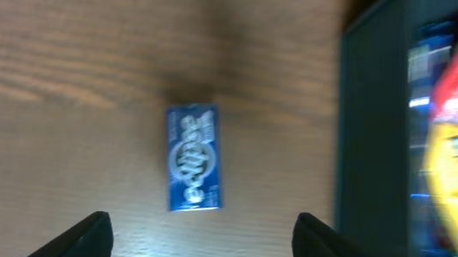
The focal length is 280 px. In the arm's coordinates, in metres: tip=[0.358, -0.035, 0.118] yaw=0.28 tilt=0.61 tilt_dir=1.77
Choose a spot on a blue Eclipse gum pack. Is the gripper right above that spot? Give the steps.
Blue Eclipse gum pack: pixel (193, 122)
Going straight down, the gripper lands at: (189, 198)
Offset right in the image ≈ 0.002 m
Offset up in the image ≈ 0.055 m
Image right, in the arm's axes = (cos(yaw), sin(yaw)) = (cos(0.28), sin(0.28)) = (0.961, 0.276)
Image up, in the arm's axes = (-sin(yaw), cos(yaw)) = (-0.276, 0.961)
Move = offset right × image right + offset up × image up = 0.002 × (0.961, 0.276) + 0.055 × (-0.276, 0.961) = (-0.013, 0.053) m
New position = tip + move = (0.358, -0.035) + (-0.013, 0.053) = (0.345, 0.018) m
Length of the move = √((-0.013)² + 0.053²) = 0.055 m
Lined up (within 0.02 m)? 0.055 ≥ 0.02, so no
